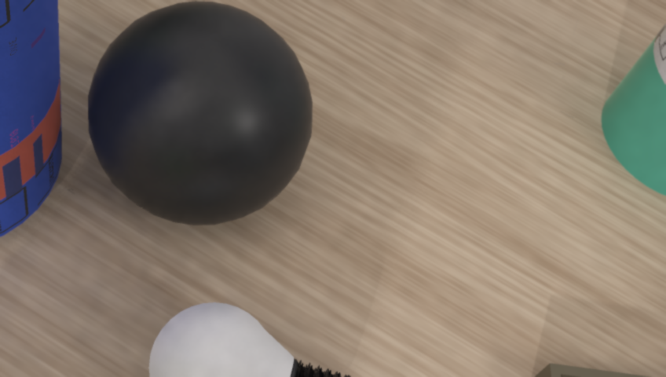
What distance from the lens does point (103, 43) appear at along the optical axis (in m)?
0.31

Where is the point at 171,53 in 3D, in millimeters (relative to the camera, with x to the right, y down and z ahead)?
(-43, -36, 227)

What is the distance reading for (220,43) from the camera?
23.0cm

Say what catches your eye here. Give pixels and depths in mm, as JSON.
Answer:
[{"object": "ball", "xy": [199, 113], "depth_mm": 224}]

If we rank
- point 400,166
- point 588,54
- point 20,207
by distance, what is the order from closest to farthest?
point 20,207 → point 400,166 → point 588,54

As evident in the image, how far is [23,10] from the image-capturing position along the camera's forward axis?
0.19 metres

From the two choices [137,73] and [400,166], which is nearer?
[137,73]

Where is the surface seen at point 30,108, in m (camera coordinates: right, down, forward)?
(-0.078, -0.020, 0.219)

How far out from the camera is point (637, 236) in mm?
316

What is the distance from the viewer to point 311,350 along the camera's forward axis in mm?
259

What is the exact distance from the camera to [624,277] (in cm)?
30.4

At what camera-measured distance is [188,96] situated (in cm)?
22.4

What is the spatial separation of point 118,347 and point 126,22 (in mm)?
129

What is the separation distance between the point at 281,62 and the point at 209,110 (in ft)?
0.09

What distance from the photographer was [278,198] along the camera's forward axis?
288 mm

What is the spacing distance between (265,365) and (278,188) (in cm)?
5.4

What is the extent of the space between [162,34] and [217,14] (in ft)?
0.06

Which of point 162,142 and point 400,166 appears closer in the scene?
point 162,142
